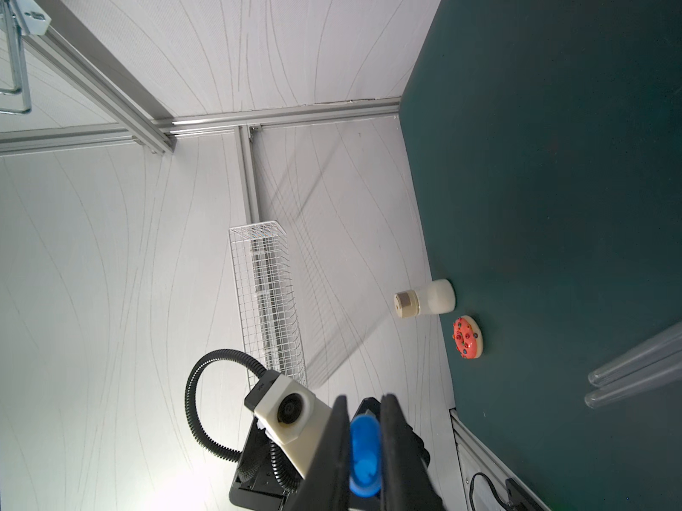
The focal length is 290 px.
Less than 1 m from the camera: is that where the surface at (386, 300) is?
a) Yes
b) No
a) Yes
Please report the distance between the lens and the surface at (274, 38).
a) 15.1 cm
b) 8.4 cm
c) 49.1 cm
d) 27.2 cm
c) 49.1 cm
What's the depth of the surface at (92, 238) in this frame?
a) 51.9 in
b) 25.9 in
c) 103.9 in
b) 25.9 in
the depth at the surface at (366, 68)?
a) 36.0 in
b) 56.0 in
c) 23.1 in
c) 23.1 in
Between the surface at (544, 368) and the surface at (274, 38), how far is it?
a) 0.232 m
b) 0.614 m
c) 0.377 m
b) 0.614 m
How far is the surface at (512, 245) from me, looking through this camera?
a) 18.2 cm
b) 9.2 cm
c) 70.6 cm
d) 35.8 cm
d) 35.8 cm
